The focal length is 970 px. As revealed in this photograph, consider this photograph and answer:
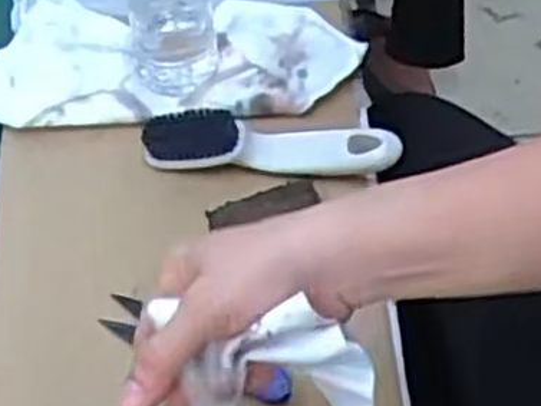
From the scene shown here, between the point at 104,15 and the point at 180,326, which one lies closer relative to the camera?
the point at 180,326

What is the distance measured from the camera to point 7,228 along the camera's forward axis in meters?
0.620

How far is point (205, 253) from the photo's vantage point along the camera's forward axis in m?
0.442

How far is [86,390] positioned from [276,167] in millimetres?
183

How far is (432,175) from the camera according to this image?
44.2 cm

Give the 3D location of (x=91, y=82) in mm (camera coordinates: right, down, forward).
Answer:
(-126, -85, 675)

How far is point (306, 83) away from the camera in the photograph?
657mm

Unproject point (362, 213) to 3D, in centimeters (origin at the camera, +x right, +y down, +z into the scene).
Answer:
(4.0, 0.4, 43.0)

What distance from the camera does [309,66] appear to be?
0.661 m

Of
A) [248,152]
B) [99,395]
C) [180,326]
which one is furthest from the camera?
[248,152]

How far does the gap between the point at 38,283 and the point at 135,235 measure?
6.7 cm

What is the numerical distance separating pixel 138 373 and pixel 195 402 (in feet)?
0.105

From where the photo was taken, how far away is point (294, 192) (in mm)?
613

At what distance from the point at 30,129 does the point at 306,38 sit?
0.202 metres

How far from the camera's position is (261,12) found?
69.4 centimetres

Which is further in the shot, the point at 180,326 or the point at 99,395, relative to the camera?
the point at 99,395

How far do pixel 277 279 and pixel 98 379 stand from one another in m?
0.189

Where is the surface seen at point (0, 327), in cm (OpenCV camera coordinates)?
(-16.4, 7.6, 59.0)

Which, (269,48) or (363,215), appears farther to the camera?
(269,48)

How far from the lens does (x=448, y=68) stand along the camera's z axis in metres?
1.512

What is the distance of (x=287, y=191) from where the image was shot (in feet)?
2.015

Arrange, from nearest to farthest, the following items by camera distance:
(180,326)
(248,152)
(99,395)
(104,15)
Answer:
(180,326) < (99,395) < (248,152) < (104,15)

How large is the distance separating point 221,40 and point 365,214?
286mm
